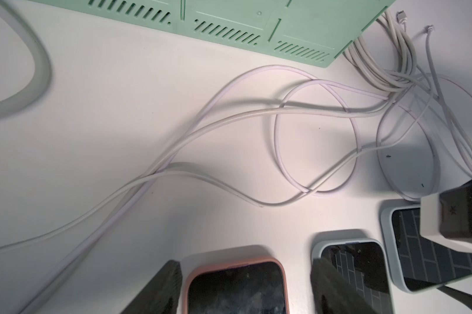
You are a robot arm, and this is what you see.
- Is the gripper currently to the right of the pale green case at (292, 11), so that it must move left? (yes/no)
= no
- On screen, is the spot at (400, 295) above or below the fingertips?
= below
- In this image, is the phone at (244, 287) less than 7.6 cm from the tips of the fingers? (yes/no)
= yes
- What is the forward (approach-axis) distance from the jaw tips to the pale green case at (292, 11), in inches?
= 5.1
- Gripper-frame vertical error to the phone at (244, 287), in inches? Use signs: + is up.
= -2.2
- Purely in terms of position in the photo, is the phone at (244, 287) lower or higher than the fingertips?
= lower
